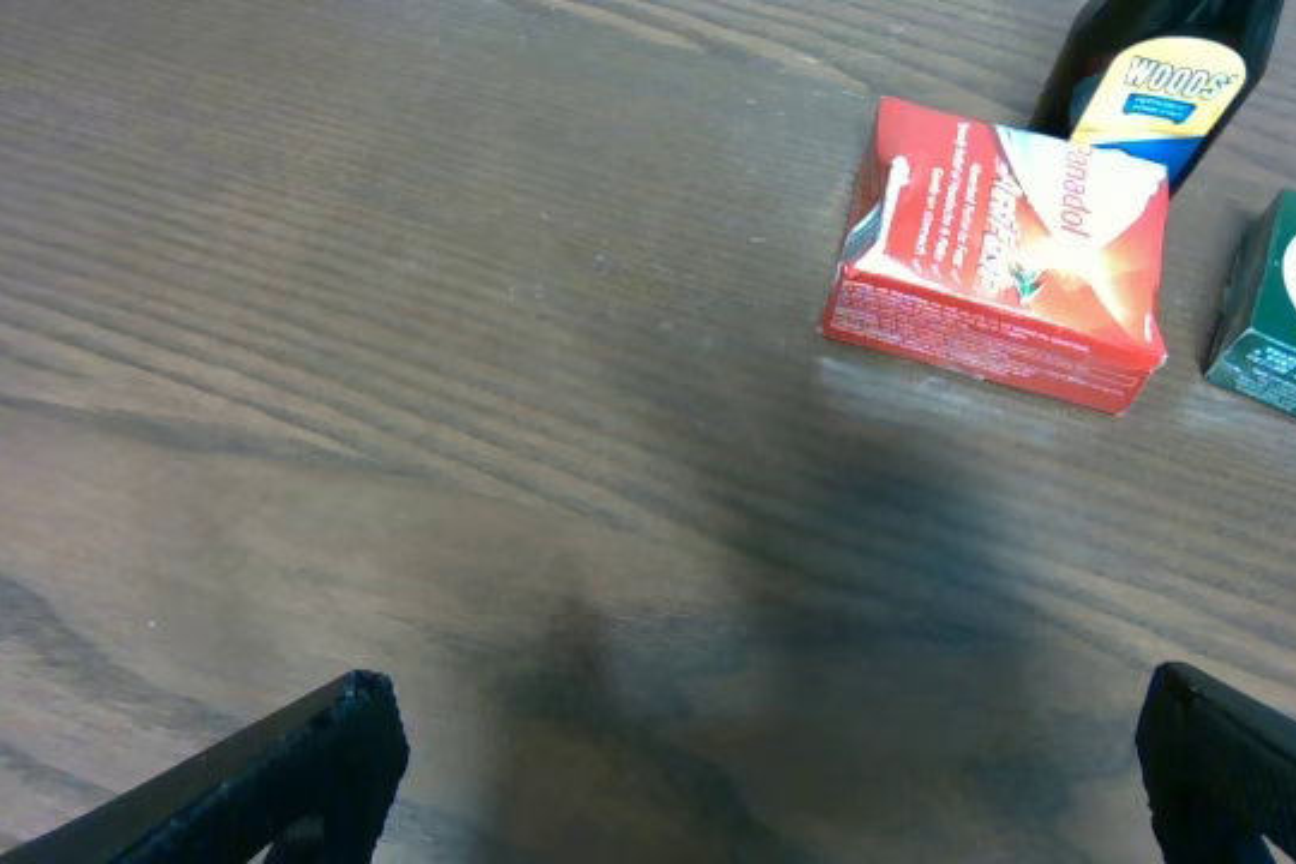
### From the red box at pixel <999, 267>, how far is the dark bottle at pixel <1165, 58>? Roughly is fine. Don't use digits.
seven centimetres

### What does the red box at pixel <999, 267> measure across? Roughly is fine. Don't use digits.
eight centimetres

